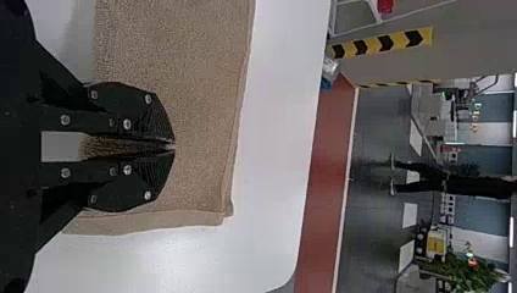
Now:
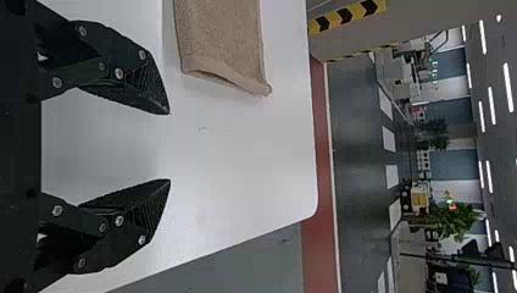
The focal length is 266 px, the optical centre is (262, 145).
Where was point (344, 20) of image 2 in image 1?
[384, 47]
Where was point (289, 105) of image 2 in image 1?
[279, 149]
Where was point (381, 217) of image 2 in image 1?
[390, 257]
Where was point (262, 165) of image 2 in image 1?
[220, 226]
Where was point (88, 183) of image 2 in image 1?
out of view
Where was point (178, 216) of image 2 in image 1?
out of view
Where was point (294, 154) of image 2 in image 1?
[273, 210]
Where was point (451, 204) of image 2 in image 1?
[471, 258]
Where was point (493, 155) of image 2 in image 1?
out of view
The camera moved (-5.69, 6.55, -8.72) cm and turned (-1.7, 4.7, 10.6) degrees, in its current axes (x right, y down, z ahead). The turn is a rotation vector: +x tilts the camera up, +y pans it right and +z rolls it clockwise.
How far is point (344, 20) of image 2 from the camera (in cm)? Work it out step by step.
Match in image 1: (384, 47)
Lens distortion: small
Without the rotation = (384, 47) rotated by (1.7, -4.7, -10.6) degrees = (340, 23)
Parallax in x = 340 - 344 = -4 px, too small to triangulate
Depth ≈ 215.2 cm
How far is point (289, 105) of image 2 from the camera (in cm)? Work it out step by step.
Match in image 1: (279, 149)
Lens distortion: small
Without the rotation = (279, 149) rotated by (1.7, -4.7, -10.6) degrees = (257, 140)
Parallax in y = 140 - 105 = 35 px
Pixels from centre = 140 - 145 = -5 px
Depth = (focal length × move down - pixels from centre × move ahead) / parallax = (266 × 6.55 - (-5) × (-8.72)) / 35 = (1742.3 - 43.6) / 35 = 1698.7 / 35 = 48.5 cm
